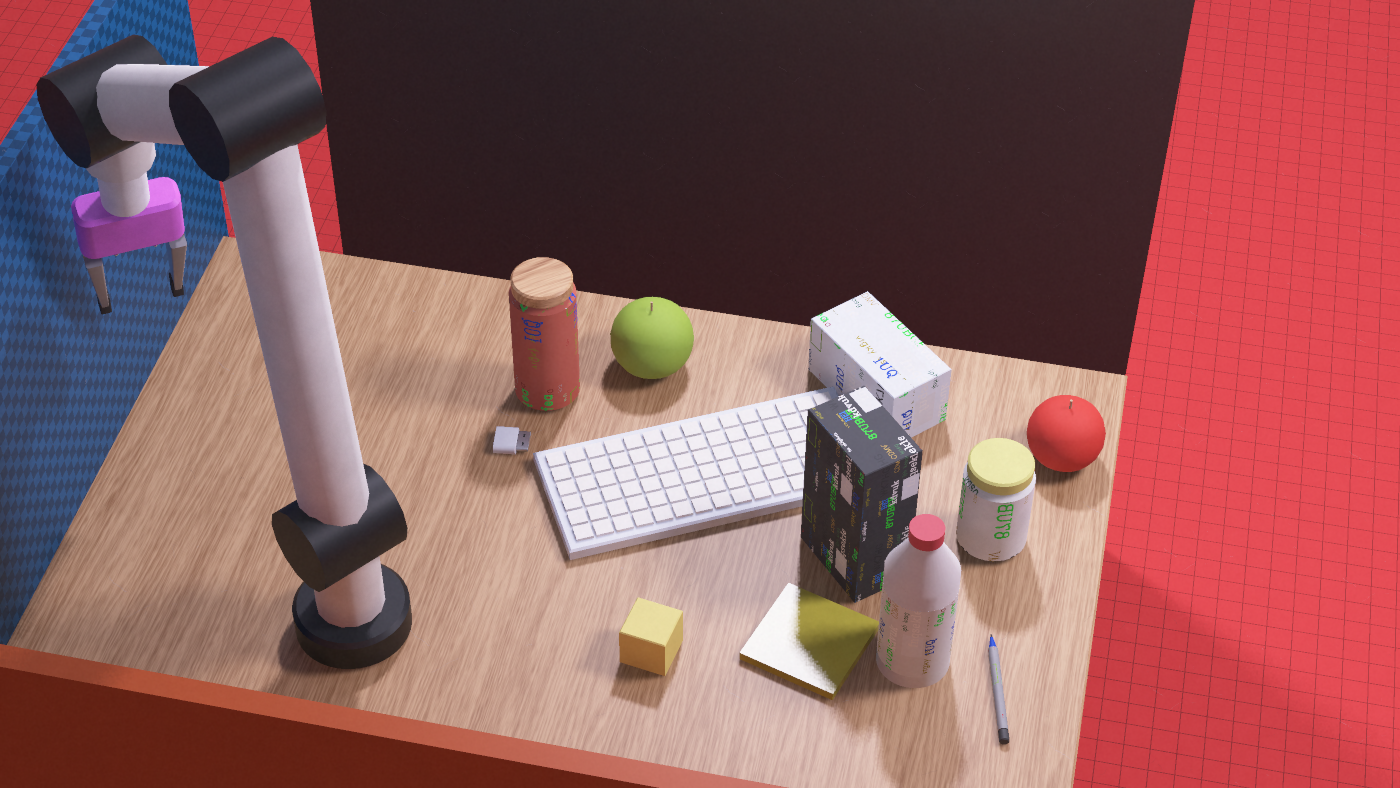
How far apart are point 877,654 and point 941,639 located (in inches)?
2.88

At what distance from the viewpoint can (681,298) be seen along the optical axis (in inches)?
116.30

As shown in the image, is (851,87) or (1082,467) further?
(851,87)

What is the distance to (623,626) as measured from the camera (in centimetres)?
212.2

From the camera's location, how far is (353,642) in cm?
211.7

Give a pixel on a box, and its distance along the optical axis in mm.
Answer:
(857, 489), 2100 mm

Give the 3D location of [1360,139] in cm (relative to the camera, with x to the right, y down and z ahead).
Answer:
(99.7, -38.4, 369.5)

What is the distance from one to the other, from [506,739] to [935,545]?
44.1 centimetres

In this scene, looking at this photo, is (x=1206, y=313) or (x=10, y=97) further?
(x=10, y=97)

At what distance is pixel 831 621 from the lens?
85.45 inches

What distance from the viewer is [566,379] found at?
2.33 meters

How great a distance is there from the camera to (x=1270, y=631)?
9.929 feet

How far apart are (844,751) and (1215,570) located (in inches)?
45.08

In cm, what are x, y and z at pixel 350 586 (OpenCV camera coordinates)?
(-29.9, 16.4, 209.1)

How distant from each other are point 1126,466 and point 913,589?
1.24 metres

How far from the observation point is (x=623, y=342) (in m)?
2.35

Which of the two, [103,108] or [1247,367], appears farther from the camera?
[1247,367]

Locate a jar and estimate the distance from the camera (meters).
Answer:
(996,499), 2.169 meters

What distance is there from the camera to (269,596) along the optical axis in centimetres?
219.8
